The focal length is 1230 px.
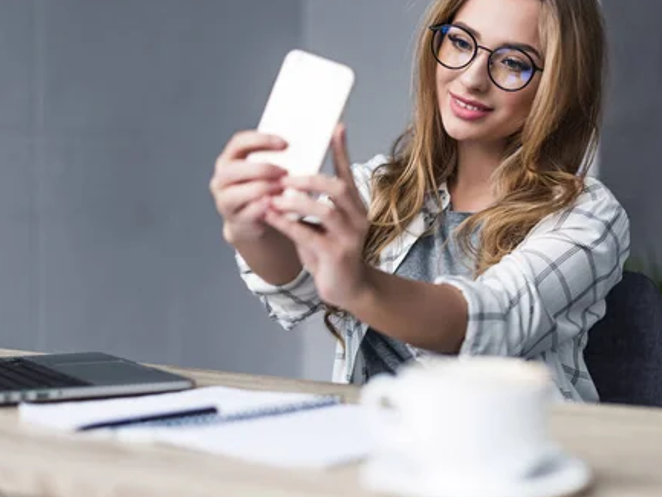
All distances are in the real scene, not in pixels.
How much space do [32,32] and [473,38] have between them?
1.76m

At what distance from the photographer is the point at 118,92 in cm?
358

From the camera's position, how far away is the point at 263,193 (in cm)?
124

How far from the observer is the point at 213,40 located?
3876 mm

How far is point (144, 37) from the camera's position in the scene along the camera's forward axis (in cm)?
365

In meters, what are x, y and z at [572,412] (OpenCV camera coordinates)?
(0.24, 0.16, 1.21)

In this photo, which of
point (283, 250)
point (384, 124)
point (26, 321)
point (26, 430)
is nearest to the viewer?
point (26, 430)

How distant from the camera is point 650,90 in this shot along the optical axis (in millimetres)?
4581

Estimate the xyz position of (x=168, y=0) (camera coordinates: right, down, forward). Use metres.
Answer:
(-0.49, -0.75, 3.73)

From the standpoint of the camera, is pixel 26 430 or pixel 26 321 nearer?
pixel 26 430

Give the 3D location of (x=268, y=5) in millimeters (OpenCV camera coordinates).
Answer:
(-208, -807, 4069)

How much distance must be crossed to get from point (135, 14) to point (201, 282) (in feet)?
2.85

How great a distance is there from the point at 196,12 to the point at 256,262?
90.5 inches

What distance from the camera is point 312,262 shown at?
4.28 ft

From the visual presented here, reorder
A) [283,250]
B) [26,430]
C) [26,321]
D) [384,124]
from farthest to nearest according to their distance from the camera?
[384,124] → [26,321] → [283,250] → [26,430]

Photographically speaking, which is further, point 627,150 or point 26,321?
point 627,150

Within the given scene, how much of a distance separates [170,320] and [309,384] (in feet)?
7.92

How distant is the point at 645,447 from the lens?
1026 mm

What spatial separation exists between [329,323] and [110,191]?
1793mm

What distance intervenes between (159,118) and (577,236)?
213 cm

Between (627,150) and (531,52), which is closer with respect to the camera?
(531,52)

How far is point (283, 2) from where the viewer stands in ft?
13.6

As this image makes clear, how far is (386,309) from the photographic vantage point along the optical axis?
4.81ft
